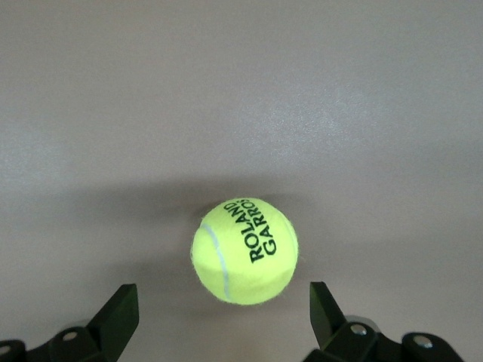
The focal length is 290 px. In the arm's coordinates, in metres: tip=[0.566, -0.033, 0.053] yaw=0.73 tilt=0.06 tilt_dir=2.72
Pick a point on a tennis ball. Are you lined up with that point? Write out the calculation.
Tennis ball: at (245, 246)
Where the gripper would land: (224, 285)
Error right in the image ≈ 0.013 m
Error up in the image ≈ 0.023 m
Image right, in the arm's axes = (cos(yaw), sin(yaw)) = (cos(0.73), sin(0.73)) = (0.745, 0.667)
Image up, in the arm's axes = (-sin(yaw), cos(yaw)) = (-0.667, 0.745)
Move = error right * image right + error up * image up = 0.013 * (0.745, 0.667) + 0.023 * (-0.667, 0.745) = (-0.006, 0.026) m
New position = tip + move = (0.566, -0.033) + (-0.006, 0.026) = (0.560, -0.007) m
Distance to move = sqrt((-0.006)^2 + 0.026^2) = 0.027 m
Lined up (within 0.02 m)? 0.027 >= 0.02, so no
